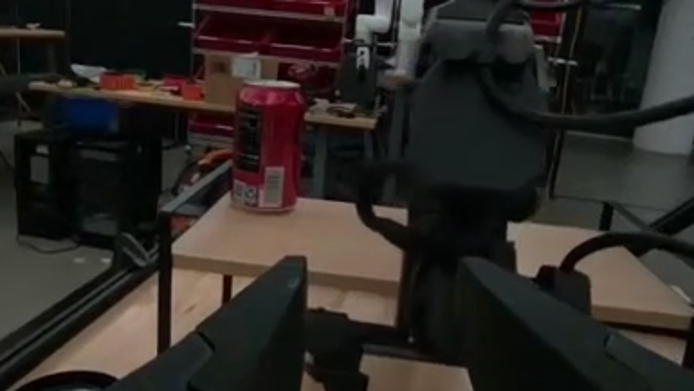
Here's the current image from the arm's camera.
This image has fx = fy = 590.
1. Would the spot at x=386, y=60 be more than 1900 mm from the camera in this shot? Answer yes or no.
Yes.
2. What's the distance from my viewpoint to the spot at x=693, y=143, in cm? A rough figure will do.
508
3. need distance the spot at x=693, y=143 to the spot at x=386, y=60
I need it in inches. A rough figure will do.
145
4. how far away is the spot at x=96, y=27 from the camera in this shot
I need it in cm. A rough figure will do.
444
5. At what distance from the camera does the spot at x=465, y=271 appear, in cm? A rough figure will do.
10
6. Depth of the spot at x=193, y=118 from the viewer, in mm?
3238
